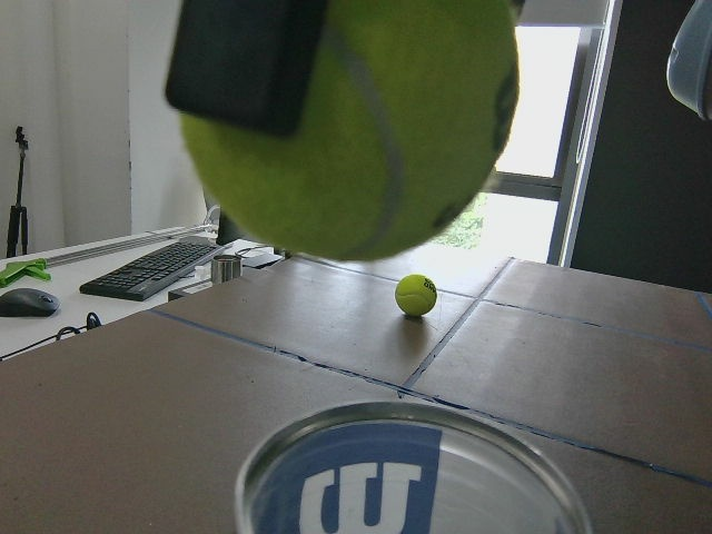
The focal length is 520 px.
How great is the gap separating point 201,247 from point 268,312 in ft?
2.320

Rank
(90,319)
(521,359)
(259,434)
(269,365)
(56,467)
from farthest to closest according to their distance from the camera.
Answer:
1. (90,319)
2. (521,359)
3. (269,365)
4. (259,434)
5. (56,467)

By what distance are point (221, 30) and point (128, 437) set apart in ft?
1.409

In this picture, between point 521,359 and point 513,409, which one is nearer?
point 513,409

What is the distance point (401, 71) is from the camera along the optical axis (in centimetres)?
13.4

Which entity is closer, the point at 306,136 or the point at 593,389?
the point at 306,136

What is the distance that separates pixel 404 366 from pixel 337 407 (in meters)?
0.137

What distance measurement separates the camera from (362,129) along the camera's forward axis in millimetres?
141

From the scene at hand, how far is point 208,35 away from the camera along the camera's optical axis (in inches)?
5.22

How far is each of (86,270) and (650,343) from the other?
3.831 ft

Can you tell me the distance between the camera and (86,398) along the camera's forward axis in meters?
0.517

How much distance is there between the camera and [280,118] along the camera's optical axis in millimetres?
137

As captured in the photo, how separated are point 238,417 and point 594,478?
1.105ft

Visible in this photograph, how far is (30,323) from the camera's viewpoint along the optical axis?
2.970 feet

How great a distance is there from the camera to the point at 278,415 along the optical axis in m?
0.520

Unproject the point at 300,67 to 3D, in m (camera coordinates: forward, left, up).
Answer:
(0.133, 0.014, 0.052)

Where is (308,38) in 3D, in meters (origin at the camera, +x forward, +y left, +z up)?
(0.131, 0.012, 0.059)

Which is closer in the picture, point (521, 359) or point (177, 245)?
point (521, 359)

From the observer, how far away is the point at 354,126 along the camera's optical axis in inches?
5.54

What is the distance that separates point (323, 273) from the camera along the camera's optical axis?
40.23 inches

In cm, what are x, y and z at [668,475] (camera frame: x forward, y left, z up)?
(47.9, -29.0, -19.1)

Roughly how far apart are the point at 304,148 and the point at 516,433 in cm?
46.5

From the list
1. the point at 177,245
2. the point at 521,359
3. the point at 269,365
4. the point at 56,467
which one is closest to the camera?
the point at 56,467
